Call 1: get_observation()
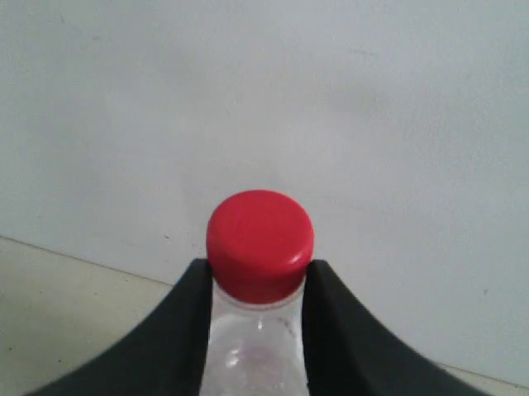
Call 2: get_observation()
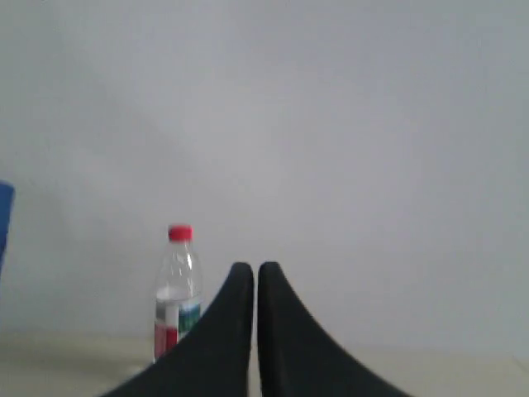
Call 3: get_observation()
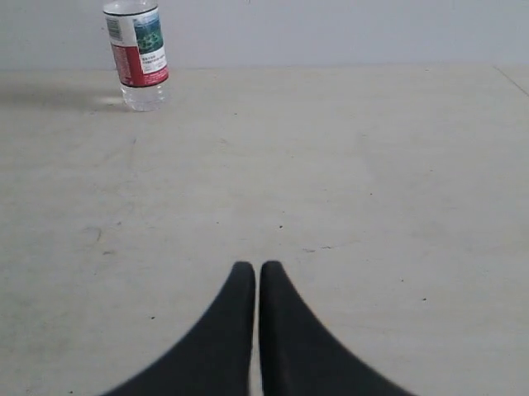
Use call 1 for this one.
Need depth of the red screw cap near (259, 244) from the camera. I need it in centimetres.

approx. 10.9 cm

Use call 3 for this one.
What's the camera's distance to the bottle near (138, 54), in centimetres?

approx. 50.9 cm

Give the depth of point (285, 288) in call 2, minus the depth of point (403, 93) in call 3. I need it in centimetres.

-49.1 cm

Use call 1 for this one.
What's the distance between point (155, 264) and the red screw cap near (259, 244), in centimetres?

approx. 28.1 cm

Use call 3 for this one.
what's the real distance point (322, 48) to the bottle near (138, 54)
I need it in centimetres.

approx. 29.0 cm

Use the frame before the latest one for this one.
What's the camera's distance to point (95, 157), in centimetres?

approx. 69.1 cm

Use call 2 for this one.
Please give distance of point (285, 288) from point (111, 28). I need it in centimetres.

approx. 68.1 cm

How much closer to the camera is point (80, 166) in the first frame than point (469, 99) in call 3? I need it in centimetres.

27.4 cm

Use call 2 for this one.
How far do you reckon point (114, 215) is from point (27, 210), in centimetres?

approx. 15.2 cm

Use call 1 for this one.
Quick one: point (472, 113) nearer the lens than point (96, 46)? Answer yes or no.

yes

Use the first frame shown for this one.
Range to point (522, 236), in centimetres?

approx. 23.5 cm

